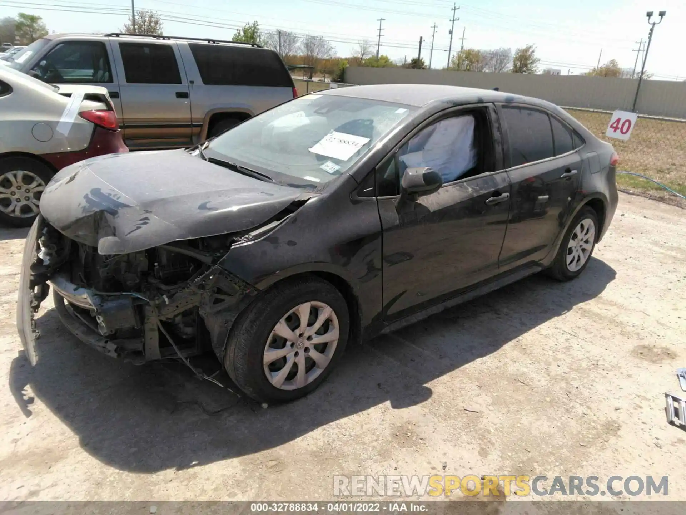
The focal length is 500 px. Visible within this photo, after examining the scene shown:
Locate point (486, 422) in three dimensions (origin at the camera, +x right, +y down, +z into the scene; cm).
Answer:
(84, 97, 295)

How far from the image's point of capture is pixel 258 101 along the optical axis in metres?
8.04

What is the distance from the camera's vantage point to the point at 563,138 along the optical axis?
4434 millimetres

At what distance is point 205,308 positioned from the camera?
8.40 feet

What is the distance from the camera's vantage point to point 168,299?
8.22 ft

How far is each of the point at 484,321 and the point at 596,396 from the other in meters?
1.05

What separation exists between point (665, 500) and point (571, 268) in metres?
2.67

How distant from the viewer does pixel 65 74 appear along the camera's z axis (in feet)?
21.9

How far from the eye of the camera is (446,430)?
2865 mm

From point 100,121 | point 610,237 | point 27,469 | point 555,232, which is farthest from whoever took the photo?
point 610,237

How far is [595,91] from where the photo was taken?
3669 centimetres

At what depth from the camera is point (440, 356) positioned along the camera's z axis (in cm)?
356

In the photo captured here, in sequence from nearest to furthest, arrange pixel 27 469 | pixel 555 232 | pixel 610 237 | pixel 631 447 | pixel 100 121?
1. pixel 27 469
2. pixel 631 447
3. pixel 555 232
4. pixel 100 121
5. pixel 610 237

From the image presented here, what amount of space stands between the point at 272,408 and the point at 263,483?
0.55 metres

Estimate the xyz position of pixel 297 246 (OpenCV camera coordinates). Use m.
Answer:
(-0.24, -0.06, 2.68)

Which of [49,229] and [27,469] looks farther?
[49,229]

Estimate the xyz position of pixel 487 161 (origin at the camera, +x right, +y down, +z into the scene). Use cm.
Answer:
(107, -71, 371)

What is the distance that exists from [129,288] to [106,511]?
104 cm

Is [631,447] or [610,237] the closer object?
[631,447]

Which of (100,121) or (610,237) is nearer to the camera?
(100,121)

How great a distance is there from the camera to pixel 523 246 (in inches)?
161

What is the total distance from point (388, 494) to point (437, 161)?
2077 millimetres

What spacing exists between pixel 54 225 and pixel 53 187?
1.57ft
